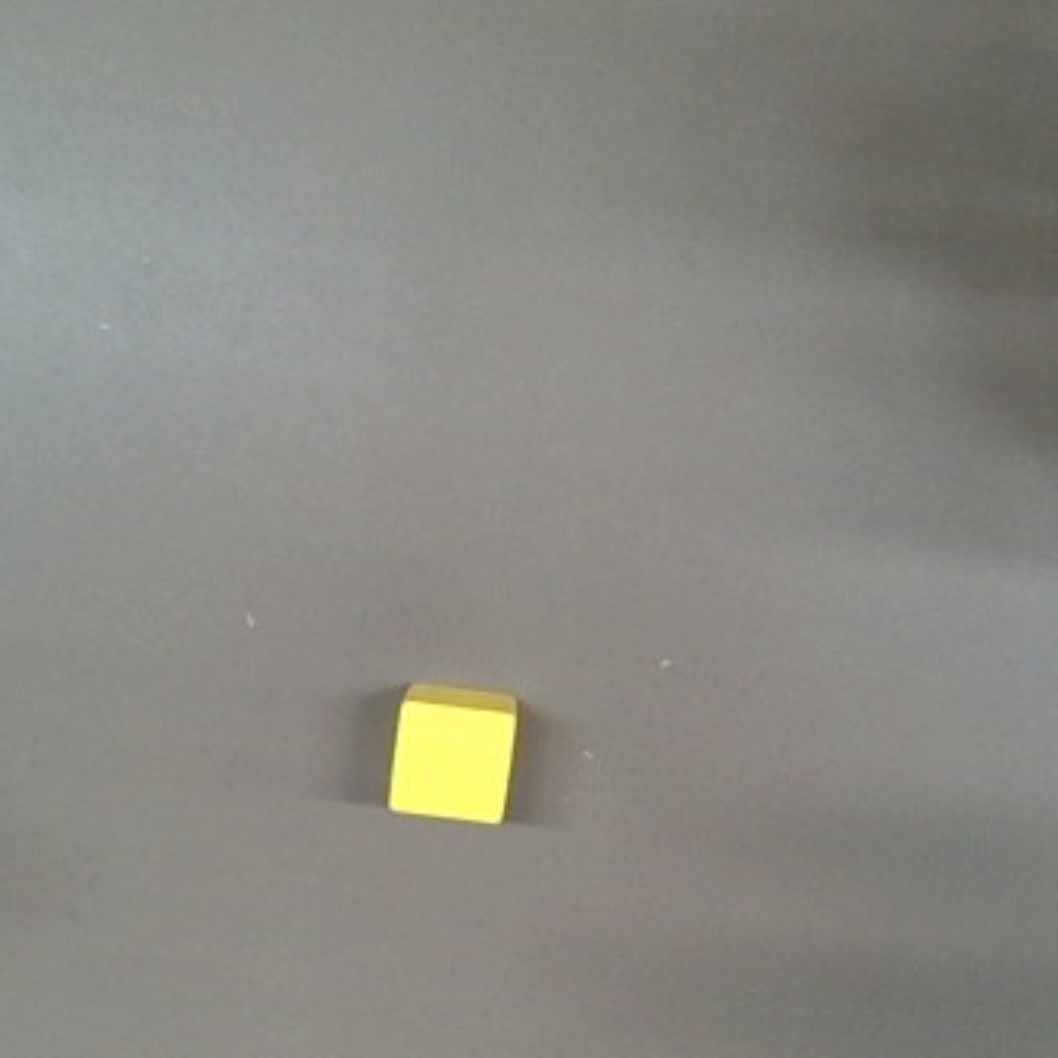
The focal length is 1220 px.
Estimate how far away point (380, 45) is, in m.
0.509
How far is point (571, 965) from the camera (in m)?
0.587
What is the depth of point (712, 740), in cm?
56.5
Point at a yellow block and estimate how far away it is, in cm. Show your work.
Location: (458, 734)
Opposite edges: (446, 815), (461, 691)
Apparent size = sqrt((461 - 446)^2 + (815 - 691)^2) = 125 px
True size ≈ 5.4 cm
Distance from the camera = focal length * true size / apparent size = 1220 * 5.4 / 125 = 52.7 cm
